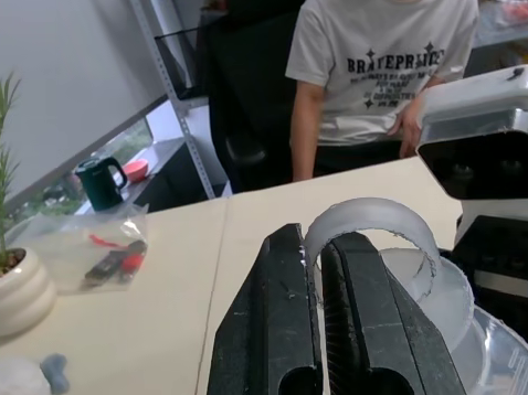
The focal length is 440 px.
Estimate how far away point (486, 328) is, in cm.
10.5
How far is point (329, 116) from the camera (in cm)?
116.7
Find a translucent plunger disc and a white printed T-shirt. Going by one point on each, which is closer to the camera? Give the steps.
Translucent plunger disc: at (454, 300), depth ≈ 10.2 cm
White printed T-shirt: at (384, 49), depth ≈ 106.7 cm
Depths: 10.2 < 106.7
Closer: translucent plunger disc
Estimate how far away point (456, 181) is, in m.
0.170
